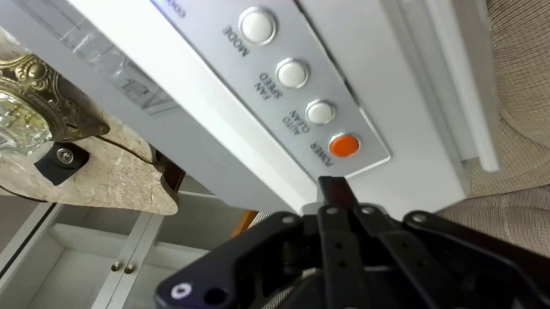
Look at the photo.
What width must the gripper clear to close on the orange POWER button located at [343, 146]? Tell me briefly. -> Probably around 16 millimeters.
